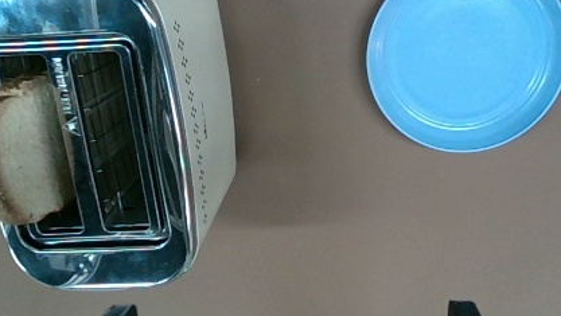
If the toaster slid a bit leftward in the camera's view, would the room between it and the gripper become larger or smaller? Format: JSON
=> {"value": "larger"}
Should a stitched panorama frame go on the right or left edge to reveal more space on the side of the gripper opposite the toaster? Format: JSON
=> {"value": "right"}
